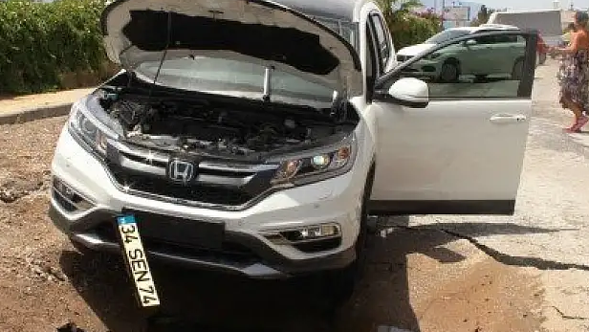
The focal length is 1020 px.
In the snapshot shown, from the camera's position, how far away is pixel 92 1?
70.6ft

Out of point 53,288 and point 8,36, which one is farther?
point 8,36

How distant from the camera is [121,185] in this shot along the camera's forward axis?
5535mm

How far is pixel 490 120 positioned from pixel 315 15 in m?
1.44

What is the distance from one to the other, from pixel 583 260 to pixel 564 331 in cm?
161

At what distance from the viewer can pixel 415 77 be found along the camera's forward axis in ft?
25.5

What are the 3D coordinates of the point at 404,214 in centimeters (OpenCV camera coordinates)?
(77, 34, 722)

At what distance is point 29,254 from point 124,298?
710 millimetres

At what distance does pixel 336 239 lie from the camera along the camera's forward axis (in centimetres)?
558

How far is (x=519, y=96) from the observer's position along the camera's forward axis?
7.43 metres

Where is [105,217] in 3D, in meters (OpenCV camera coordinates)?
(-1.02, 0.28, 5.46)

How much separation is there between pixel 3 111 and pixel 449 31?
13.3 metres

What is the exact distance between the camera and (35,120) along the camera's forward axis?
13.4 m

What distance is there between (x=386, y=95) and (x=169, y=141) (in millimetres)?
1726

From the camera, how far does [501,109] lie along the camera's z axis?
7295mm

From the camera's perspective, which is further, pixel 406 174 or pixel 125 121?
pixel 406 174

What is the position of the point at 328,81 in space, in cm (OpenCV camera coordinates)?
(21, -52, 629)

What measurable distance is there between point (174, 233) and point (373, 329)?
151cm

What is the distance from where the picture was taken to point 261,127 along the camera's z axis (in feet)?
19.6

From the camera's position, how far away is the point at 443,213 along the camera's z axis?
23.8 feet

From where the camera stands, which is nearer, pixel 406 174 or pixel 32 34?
pixel 406 174

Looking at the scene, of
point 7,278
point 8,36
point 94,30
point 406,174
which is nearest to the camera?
point 7,278

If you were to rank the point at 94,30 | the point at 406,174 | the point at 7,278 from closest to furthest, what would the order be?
the point at 7,278
the point at 406,174
the point at 94,30
